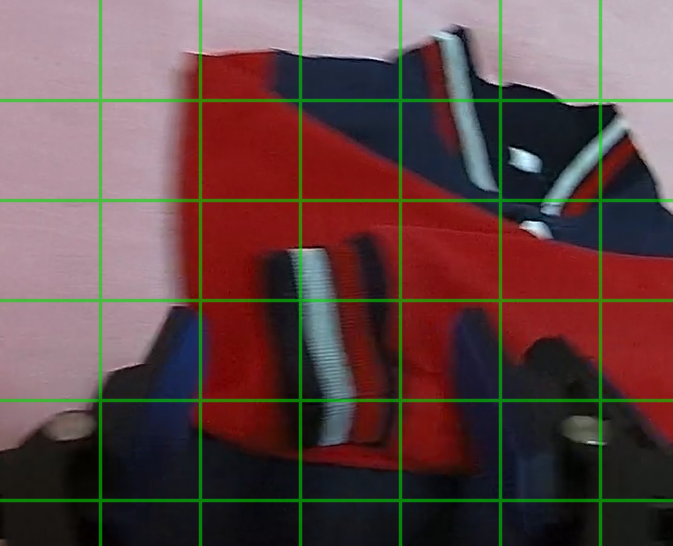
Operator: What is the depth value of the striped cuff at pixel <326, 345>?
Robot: About 18.6 centimetres
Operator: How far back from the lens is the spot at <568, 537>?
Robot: About 6.7 centimetres
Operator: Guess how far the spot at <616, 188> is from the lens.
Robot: About 26.4 centimetres
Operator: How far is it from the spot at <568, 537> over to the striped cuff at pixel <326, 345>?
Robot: About 12.4 centimetres
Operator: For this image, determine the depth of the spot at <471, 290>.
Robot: About 20.9 centimetres
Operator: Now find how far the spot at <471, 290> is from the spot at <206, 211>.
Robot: About 10.2 centimetres
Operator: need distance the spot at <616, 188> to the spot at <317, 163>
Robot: About 16.2 centimetres
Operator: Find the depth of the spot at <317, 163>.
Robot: About 20.7 centimetres
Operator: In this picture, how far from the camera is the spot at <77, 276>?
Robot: About 17.2 centimetres
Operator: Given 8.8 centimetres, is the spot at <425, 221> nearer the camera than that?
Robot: No
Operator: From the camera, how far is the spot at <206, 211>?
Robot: About 19.3 centimetres
